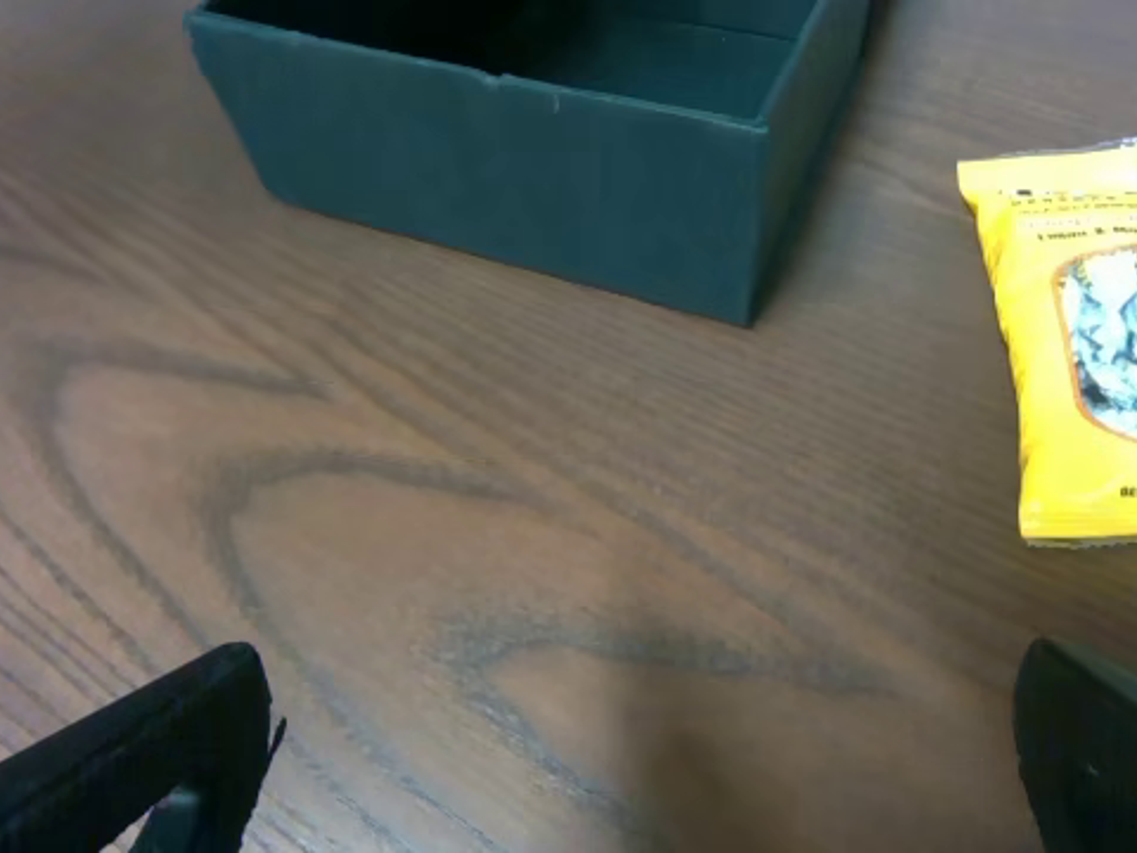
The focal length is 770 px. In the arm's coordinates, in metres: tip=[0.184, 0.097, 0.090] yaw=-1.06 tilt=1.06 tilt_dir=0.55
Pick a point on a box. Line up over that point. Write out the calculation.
Box: at (598, 152)
Going straight down, the gripper lands at: (657, 834)
Offset right in the image ≈ -0.012 m
Offset up in the image ≈ 0.156 m
Image right, in the arm's axes = (cos(yaw), sin(yaw)) = (cos(-1.06), sin(-1.06)) = (0.489, -0.872)
Image up, in the arm's axes = (-sin(yaw), cos(yaw)) = (0.872, 0.489)
Move = offset right × image right + offset up × image up = -0.012 × (0.489, -0.872) + 0.156 × (0.872, 0.489) = (0.130, 0.087) m
New position = tip + move = (0.184, 0.097) + (0.130, 0.087) = (0.314, 0.184) m
Distance to move = √(0.130² + 0.087²) = 0.156 m
Lined up before moving (within 0.02 m)? 0.156 ≥ 0.02, so no
